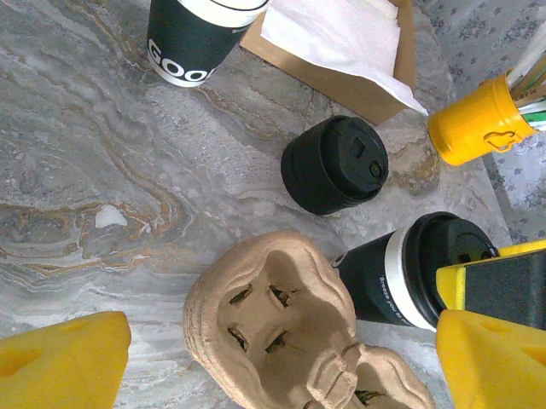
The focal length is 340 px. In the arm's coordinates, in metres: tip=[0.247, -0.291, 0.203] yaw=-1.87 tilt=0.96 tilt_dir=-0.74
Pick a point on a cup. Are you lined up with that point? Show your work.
Cup: pixel (192, 33)
Going straight down, the gripper lands at: (147, 336)
Error right in the image ≈ -0.014 m, ignoring height (the point only appears right of the landing spot because of the viewpoint)
Error up in the image ≈ 0.208 m
Image right, in the arm's axes = (cos(yaw), sin(yaw)) = (cos(-1.87), sin(-1.87)) = (-0.295, -0.956)
Image up, in the arm's axes = (-sin(yaw), cos(yaw)) = (0.956, -0.295)
Move = error right × image right + error up × image up = -0.014 × (-0.295, -0.956) + 0.208 × (0.956, -0.295) = (0.203, -0.048) m
New position = tip + move = (0.247, -0.291) + (0.203, -0.048) = (0.450, -0.339) m
Distance to move = √(0.203² + (-0.048)²) = 0.209 m
Lined up (within 0.02 m)? 0.209 ≥ 0.02, so no
